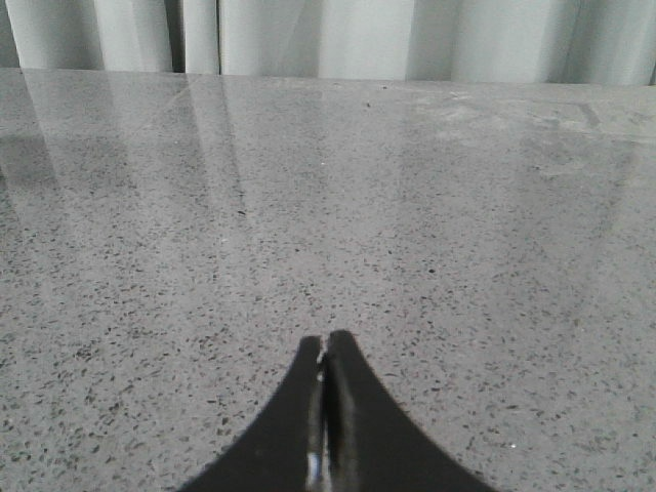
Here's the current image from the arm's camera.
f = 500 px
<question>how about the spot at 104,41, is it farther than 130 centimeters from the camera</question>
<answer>No</answer>
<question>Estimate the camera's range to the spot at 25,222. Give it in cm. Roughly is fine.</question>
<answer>31 centimeters</answer>
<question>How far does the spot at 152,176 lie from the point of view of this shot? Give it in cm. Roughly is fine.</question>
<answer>37 centimeters</answer>
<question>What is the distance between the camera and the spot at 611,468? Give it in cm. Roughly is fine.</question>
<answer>17 centimeters</answer>
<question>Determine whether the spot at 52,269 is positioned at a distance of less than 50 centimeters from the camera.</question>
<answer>Yes</answer>
